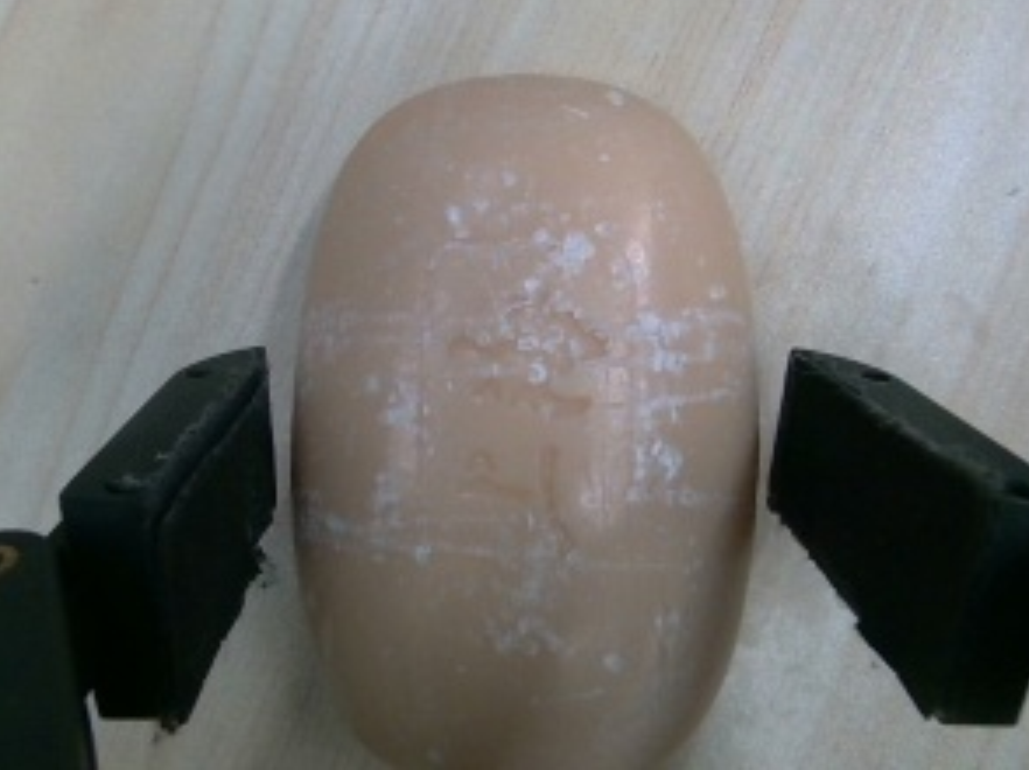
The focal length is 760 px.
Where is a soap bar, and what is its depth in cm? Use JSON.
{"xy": [526, 400], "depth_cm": 7.4}
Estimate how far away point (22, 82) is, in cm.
12.0
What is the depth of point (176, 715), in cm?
6.7
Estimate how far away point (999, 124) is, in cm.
11.2
